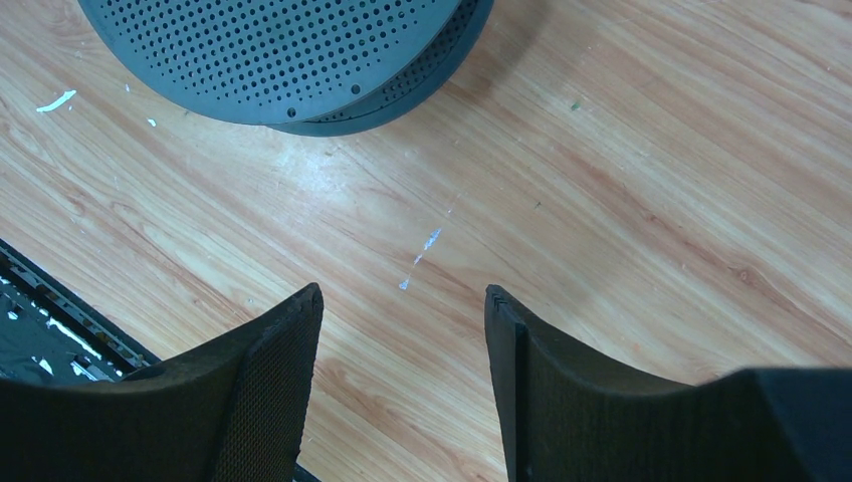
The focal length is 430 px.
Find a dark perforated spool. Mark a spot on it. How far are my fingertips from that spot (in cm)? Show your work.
Where the fingertips would meet: at (404, 295), depth ≈ 14.9 cm
Dark perforated spool: at (270, 62), depth ≈ 18.2 cm
Forward = object depth − fingertip depth = 18.2 − 14.9 = 3.3 cm
Right of the fingertips ≈ -5.8 cm
Down from the fingertips ≈ -9.4 cm
Total distance = √(forward² + right² + down²) = √(3.3² + (-5.8)² + (-9.4)²) = 11.5 cm
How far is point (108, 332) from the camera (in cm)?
30.3
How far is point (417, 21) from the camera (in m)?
0.168
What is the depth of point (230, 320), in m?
0.281
